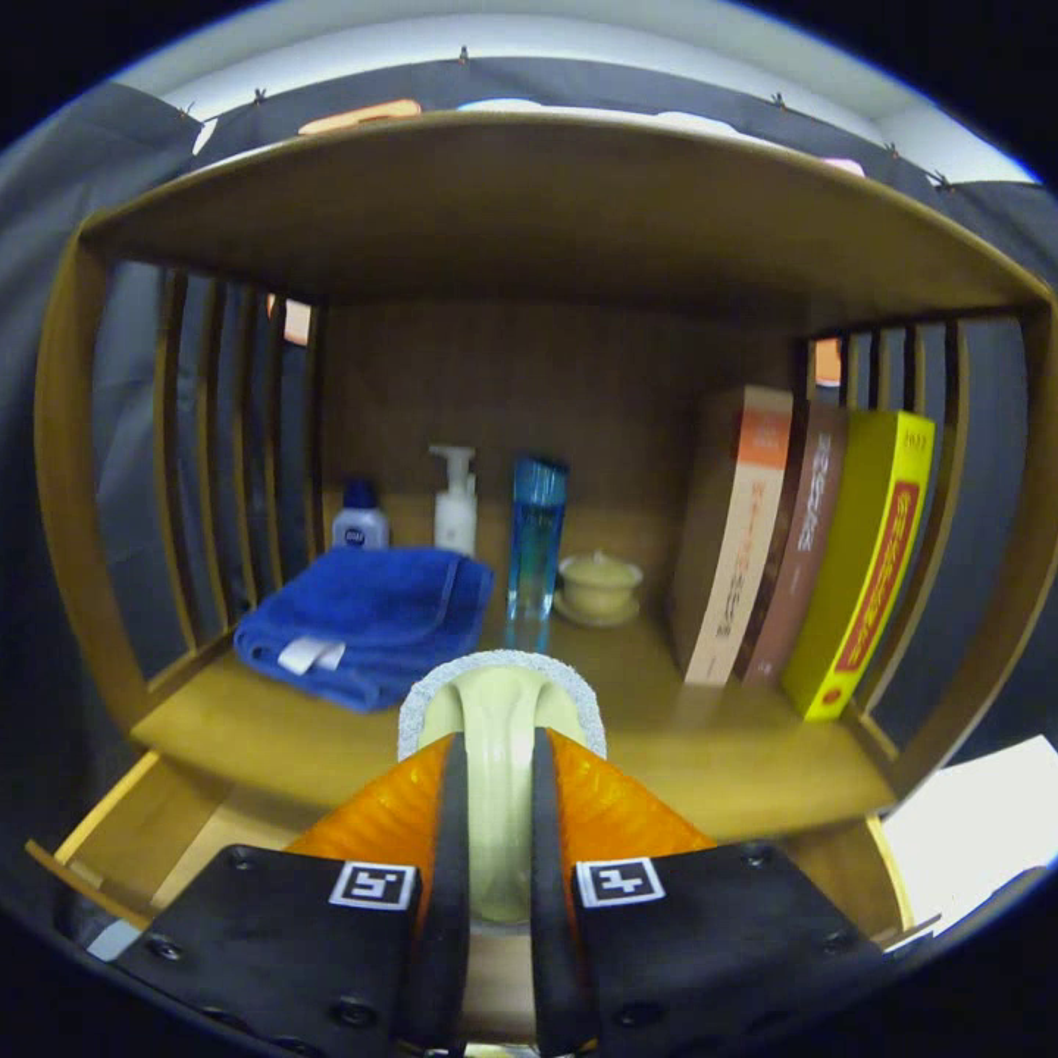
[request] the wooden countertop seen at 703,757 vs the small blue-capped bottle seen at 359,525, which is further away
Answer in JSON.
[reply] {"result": "small blue-capped bottle"}
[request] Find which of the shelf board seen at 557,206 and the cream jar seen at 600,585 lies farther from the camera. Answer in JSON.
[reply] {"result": "cream jar"}
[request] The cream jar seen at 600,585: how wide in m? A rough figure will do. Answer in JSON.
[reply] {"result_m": 0.09}
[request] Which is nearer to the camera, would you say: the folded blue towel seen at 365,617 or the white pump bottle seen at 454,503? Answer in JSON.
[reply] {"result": "folded blue towel"}
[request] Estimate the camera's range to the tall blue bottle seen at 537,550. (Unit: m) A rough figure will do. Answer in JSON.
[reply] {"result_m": 0.49}
